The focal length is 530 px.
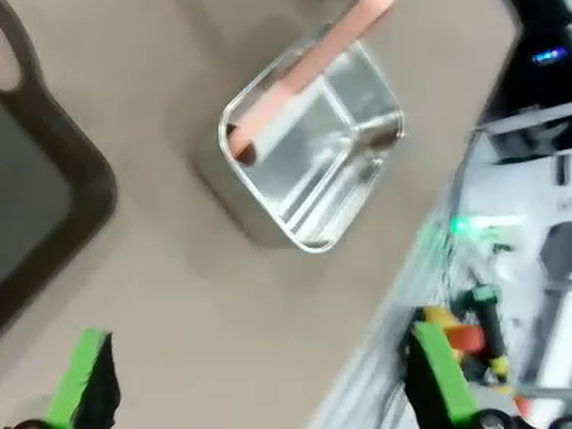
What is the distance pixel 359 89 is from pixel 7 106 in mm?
300

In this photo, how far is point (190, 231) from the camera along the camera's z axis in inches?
14.73

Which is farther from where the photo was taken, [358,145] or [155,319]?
[358,145]

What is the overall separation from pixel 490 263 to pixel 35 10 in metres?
0.803

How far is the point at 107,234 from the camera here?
334 mm

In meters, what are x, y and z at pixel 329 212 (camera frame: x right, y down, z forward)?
(0.035, -0.002, 0.426)

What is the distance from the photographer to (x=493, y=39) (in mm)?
740

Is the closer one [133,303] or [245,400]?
[133,303]

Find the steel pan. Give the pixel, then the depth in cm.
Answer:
(349, 171), 46.2 cm

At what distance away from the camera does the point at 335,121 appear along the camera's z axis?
19.06 inches

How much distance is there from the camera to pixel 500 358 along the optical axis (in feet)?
2.714

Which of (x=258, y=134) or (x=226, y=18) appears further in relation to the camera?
(x=226, y=18)

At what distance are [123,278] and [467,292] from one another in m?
0.652

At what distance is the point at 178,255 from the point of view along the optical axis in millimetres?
366

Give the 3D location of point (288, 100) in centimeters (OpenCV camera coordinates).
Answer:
(0.3, -8.3, 38.0)

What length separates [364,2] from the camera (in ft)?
0.931

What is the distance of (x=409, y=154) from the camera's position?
551mm

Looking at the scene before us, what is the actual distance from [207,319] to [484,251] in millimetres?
634
